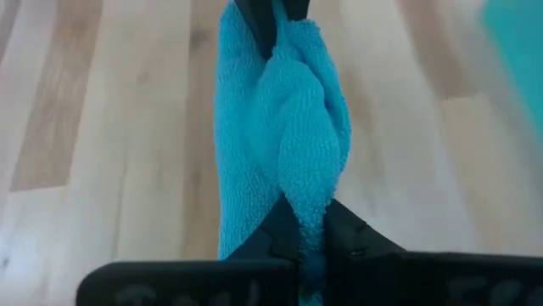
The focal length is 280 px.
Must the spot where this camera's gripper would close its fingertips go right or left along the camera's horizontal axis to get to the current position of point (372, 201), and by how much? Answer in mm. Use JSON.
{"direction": "right", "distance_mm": 51}

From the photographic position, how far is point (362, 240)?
0.216 ft

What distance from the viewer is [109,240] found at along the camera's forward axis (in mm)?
177

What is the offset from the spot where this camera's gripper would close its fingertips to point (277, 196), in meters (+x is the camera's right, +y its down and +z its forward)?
(-0.009, -0.001, 0.007)

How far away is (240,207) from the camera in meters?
0.121

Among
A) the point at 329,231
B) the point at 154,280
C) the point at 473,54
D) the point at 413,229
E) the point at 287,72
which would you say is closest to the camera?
the point at 154,280

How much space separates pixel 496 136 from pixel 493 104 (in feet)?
0.079

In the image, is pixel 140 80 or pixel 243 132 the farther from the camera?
pixel 140 80

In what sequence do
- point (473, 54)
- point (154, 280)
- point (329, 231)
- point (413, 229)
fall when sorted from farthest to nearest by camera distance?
point (473, 54) → point (413, 229) → point (329, 231) → point (154, 280)

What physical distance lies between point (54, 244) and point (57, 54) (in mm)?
170

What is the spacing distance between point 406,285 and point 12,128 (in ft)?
0.969

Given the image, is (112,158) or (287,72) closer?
(287,72)

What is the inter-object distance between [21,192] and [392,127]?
0.878 ft

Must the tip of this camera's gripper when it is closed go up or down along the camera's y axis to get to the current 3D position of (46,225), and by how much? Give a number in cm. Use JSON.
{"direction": "down", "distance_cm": 3.0}

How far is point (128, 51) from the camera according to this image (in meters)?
0.237

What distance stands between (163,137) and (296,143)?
127 mm

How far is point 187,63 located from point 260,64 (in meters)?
0.103

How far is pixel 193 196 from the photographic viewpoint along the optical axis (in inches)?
7.18

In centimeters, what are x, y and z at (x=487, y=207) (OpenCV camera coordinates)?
(12.7, 3.2, 16.1)

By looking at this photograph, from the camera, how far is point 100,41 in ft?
0.806

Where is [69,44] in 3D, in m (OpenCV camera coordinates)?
(-0.185, -0.100, 0.248)

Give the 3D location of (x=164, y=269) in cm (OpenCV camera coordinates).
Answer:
(-1.4, 1.5, 3.5)

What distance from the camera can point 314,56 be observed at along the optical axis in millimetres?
136

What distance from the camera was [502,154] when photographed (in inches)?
6.75

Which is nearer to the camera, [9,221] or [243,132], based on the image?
[243,132]

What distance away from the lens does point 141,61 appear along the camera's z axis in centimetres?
23.1

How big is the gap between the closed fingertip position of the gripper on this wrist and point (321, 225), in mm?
32
